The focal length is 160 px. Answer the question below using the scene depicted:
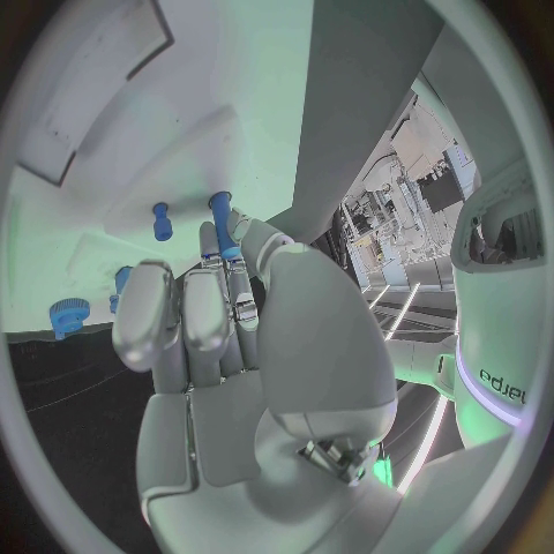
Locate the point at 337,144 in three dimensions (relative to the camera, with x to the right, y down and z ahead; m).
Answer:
(0.075, -0.120, 0.143)

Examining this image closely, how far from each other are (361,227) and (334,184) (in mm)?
3669

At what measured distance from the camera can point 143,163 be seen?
61 mm

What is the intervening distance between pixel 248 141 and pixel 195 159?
0.039m

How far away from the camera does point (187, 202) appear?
110 millimetres

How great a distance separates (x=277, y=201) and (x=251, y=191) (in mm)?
59

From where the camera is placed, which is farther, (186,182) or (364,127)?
(364,127)

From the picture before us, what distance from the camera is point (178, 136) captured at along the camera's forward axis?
63 millimetres

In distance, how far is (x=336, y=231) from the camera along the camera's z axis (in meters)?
0.620

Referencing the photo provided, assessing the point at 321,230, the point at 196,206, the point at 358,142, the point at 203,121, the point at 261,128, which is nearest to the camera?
the point at 203,121

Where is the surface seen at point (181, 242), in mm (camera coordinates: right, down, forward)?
(-98, -30, 153)

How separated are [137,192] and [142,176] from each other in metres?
0.012

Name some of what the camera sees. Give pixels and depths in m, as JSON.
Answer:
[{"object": "slim blue peg", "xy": [221, 225], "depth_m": 0.121}]

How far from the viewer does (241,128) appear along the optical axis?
83mm

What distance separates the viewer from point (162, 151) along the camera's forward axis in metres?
0.064

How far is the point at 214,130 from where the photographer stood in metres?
0.074

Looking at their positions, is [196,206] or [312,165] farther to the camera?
[312,165]

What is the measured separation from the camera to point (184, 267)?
20.9 cm
